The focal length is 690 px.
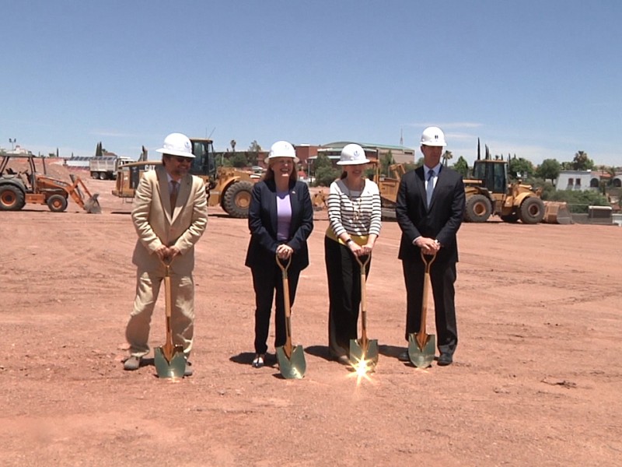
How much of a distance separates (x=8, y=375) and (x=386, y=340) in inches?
139

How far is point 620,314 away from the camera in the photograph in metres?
8.64

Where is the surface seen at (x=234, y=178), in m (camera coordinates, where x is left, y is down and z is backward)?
(2.66, -1.90, -24.06)

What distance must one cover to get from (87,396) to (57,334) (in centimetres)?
202

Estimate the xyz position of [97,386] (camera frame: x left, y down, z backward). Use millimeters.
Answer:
(1582, 1132, -5133)

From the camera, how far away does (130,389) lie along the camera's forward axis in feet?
16.7

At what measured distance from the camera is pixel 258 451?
4.04 m

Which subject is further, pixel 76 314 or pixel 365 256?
pixel 76 314

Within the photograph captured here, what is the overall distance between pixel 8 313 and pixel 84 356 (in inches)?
85.5

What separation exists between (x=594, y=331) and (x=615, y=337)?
0.31 metres

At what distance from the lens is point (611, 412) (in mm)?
4910

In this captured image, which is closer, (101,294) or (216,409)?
(216,409)

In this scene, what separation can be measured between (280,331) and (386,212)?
2030cm

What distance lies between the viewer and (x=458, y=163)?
66062mm

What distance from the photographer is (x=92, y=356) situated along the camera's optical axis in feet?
19.4

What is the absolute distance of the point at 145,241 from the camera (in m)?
5.39

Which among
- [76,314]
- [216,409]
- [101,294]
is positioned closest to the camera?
[216,409]

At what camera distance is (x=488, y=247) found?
17312mm

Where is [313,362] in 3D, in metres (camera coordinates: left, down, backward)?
(-0.02, 1.12, -6.05)

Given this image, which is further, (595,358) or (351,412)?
(595,358)

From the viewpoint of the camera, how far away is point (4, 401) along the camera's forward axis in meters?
4.71

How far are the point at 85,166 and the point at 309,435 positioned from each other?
192 ft

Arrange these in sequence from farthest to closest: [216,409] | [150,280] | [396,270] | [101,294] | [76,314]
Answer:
1. [396,270]
2. [101,294]
3. [76,314]
4. [150,280]
5. [216,409]
